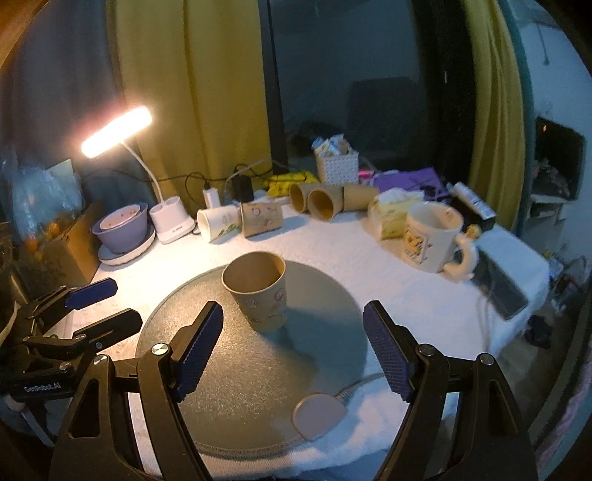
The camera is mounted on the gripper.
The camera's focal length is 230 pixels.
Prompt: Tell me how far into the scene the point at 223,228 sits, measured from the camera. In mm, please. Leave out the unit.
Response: 476

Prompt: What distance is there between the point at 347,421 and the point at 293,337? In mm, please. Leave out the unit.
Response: 123

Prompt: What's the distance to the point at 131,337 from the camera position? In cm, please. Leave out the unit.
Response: 26.4

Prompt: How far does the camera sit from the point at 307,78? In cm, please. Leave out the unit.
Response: 61.4

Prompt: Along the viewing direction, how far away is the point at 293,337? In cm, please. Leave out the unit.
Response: 26.2

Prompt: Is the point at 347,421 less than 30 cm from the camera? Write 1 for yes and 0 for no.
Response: 1

